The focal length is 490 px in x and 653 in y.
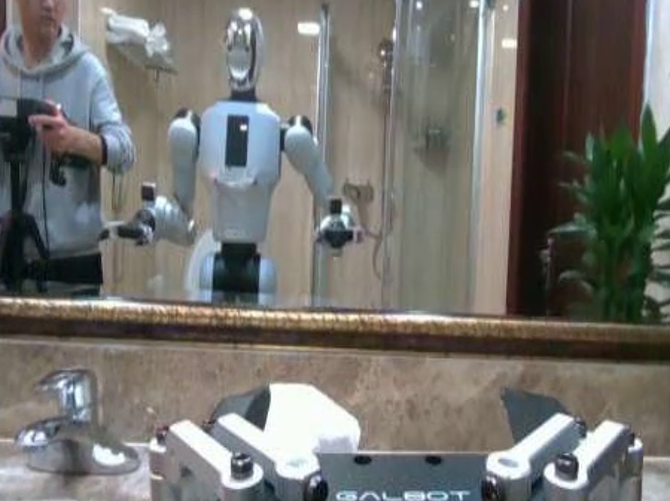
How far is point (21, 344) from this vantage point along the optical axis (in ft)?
2.26

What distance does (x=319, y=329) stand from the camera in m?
0.69

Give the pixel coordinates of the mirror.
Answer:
(387, 100)

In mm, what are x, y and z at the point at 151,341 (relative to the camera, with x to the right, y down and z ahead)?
(-256, 94, 689)

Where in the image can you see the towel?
[305, 417]

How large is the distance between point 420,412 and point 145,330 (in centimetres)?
39.9

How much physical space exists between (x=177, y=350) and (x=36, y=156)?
1.09 metres

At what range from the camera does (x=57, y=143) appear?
1417mm

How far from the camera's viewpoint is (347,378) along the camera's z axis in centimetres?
68.7

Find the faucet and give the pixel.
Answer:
(72, 425)

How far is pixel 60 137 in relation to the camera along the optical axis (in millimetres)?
1416

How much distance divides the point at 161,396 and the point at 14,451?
0.621 feet

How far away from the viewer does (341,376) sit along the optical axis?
68.8 centimetres

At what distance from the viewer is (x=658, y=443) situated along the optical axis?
0.69 m

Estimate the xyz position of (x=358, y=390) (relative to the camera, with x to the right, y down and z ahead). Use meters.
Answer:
(0.034, 0.148, 0.685)

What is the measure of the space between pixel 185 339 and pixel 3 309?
0.830 feet

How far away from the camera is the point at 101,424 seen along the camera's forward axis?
2.253 ft
